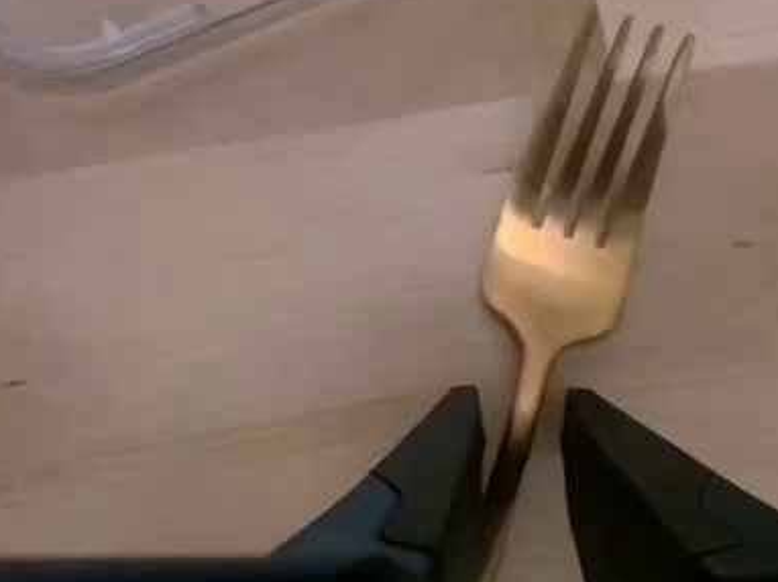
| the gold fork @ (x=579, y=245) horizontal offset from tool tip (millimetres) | 8 right |
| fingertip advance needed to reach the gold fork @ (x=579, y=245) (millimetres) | 8 |
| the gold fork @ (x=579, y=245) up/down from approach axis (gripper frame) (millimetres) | 28 up |
